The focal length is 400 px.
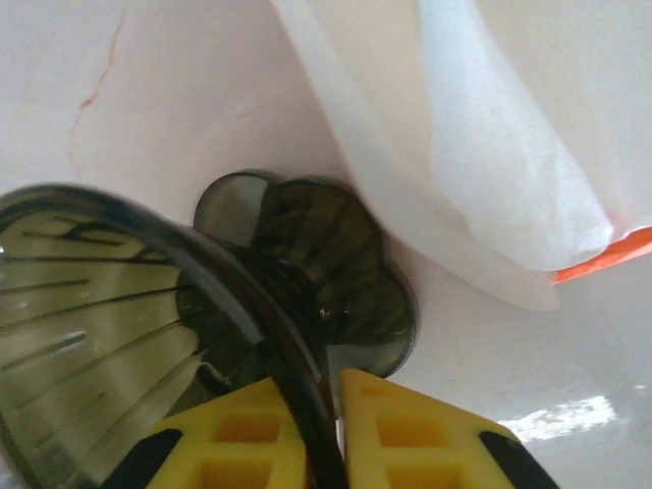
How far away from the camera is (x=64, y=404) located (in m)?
0.115

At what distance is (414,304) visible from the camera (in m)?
0.137

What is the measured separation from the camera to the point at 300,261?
0.458 ft

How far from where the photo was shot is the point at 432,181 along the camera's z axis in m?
0.130

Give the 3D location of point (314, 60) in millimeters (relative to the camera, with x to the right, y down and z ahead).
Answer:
(-3, -63, 136)

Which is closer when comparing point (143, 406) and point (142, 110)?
point (143, 406)

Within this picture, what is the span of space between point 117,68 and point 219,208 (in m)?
0.075

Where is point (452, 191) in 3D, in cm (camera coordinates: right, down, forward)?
(4.1, -1.7, 12.9)

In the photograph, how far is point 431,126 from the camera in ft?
0.416

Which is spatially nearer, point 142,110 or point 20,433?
point 20,433

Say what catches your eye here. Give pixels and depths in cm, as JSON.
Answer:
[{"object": "dark olive dripper", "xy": [112, 336], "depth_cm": 12.3}]

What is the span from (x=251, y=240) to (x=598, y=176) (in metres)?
0.112

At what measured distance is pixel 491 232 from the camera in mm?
127

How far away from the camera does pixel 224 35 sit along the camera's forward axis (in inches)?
5.72

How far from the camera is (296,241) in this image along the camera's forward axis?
0.140 meters

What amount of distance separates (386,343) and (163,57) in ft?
0.453

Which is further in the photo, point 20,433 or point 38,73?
point 38,73

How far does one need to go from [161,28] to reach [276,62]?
52 millimetres
